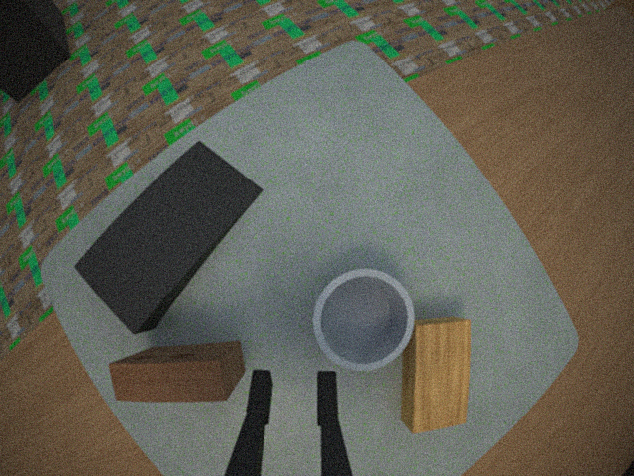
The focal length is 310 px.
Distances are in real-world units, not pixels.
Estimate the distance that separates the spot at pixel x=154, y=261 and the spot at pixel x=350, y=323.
about 15.9 cm
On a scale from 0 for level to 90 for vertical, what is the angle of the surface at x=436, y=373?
about 0°
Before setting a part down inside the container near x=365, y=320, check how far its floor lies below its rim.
about 3.5 cm
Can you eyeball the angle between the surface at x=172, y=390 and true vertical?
about 90°
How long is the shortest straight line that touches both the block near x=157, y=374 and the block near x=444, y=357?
about 12.8 cm
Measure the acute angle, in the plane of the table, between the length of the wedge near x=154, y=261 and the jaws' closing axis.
about 52°
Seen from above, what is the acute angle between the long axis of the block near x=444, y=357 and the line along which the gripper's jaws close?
about 89°
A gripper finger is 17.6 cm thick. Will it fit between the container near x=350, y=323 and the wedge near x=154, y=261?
no
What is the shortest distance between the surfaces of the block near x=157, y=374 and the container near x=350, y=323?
about 5.9 cm
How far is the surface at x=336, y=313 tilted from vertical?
about 90°
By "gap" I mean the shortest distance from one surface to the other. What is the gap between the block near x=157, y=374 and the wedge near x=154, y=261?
about 1.5 cm
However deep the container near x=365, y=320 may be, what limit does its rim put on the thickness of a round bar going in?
about 6.1 cm
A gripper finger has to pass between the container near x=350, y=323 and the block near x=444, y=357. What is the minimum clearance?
about 0.5 cm
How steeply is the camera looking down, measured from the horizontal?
about 81°
